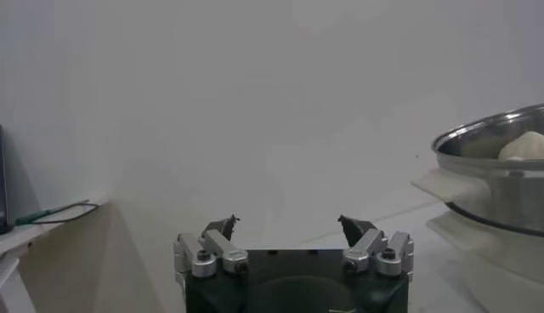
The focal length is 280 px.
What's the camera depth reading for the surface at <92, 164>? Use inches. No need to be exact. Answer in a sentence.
Along the camera's viewing axis, the surface at <92, 164> is 26 inches out.

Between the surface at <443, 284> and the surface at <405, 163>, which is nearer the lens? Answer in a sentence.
For the surface at <405, 163> versus the surface at <443, 284>, closer to the camera is the surface at <443, 284>.

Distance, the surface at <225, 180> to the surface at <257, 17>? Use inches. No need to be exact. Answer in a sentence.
From the surface at <225, 180> to the surface at <257, 17> it is 15 inches.

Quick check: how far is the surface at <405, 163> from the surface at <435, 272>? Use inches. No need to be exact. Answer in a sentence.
From the surface at <405, 163> to the surface at <435, 272> it is 12 inches.

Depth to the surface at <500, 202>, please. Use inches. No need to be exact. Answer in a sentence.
The range from the camera to the surface at <500, 202> is 11 inches.

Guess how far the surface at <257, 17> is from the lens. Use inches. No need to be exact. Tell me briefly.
The surface at <257, 17> sits 25 inches from the camera.

